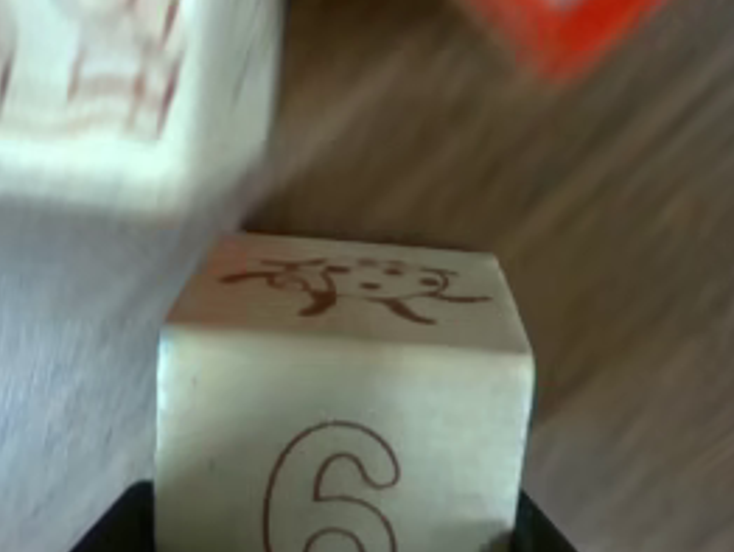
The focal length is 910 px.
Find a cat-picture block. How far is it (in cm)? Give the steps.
Location: (345, 368)
Endpoints: (158, 420), (523, 460)
Span in the image = √((523 - 158)² + (460 - 420)²) = 367 px
Physical span ≈ 3.1 cm
Distance from the camera = focal length × physical span / span in the image = 910 × 3.1 / 367 = 7.7 cm
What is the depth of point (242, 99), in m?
0.081
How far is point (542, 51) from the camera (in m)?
0.065
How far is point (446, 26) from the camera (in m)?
0.095
